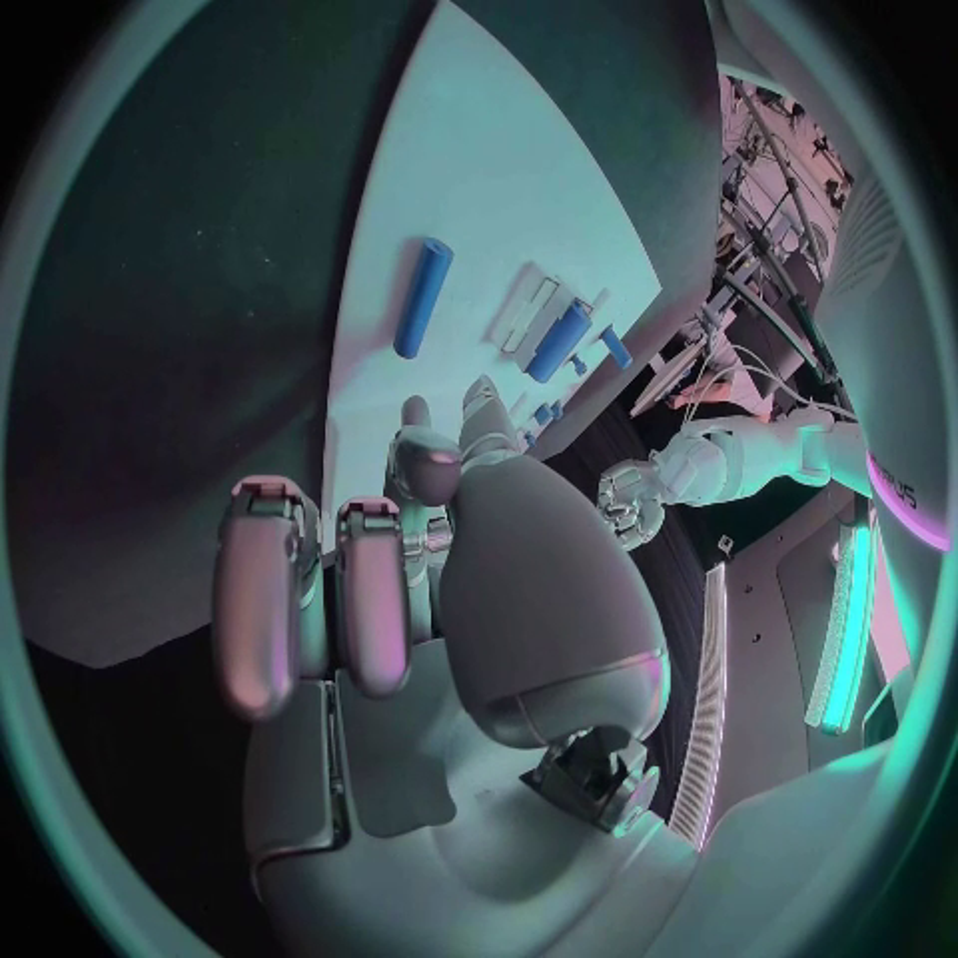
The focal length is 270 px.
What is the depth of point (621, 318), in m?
0.278
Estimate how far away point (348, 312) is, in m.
0.110
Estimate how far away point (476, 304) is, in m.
0.154
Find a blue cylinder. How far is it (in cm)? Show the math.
Pixel: (434, 264)
Edge pixels: (405, 355), (440, 241)
Apparent size = √((440 - 405)² + (355 - 241)²) = 119 px
Real size ≈ 4.8 cm
Depth = focal length · real size / apparent size = 270 · 4.8 / 119 = 10.9 cm
